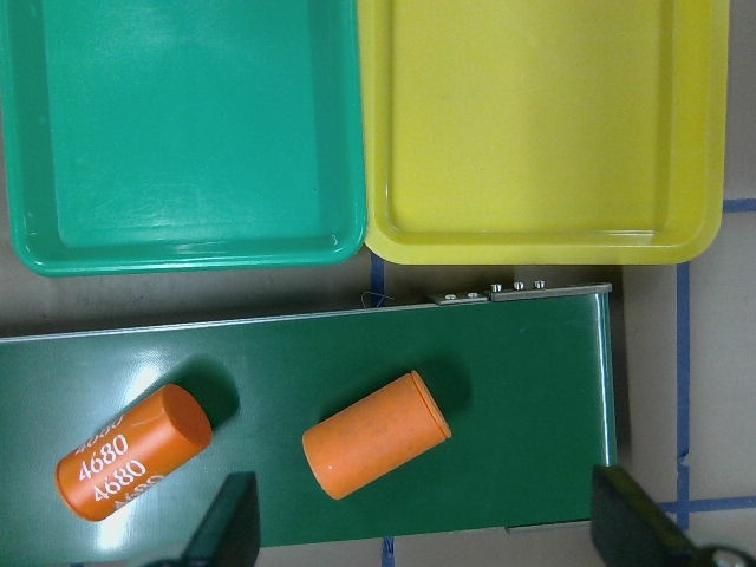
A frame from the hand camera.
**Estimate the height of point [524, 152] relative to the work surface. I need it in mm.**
0 millimeters

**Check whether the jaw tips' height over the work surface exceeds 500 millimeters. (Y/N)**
N

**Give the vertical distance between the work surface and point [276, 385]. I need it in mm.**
66 millimeters

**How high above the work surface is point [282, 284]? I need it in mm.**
0 millimeters

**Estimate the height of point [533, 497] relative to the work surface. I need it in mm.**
70 millimeters

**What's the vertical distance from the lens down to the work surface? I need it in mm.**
418 millimeters

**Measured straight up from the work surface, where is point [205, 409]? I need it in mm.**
65 millimeters

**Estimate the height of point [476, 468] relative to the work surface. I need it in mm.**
68 millimeters

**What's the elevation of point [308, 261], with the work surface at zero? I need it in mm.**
33 millimeters

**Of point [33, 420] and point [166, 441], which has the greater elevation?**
point [166, 441]

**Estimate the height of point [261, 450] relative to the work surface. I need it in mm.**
66 millimeters

